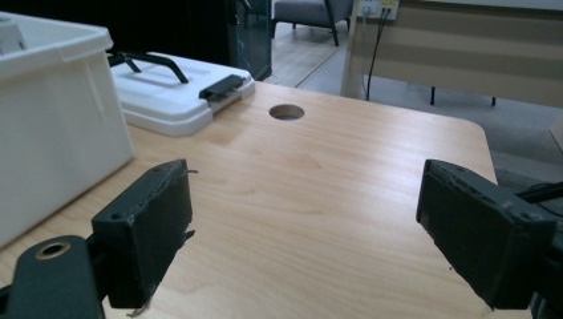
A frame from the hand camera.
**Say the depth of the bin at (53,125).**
About 21.9 cm.

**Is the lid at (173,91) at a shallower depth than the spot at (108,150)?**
No.

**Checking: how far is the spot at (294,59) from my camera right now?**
About 251.9 cm.

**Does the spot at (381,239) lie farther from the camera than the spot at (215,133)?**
No.

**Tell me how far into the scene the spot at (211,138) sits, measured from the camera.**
About 34.3 cm.

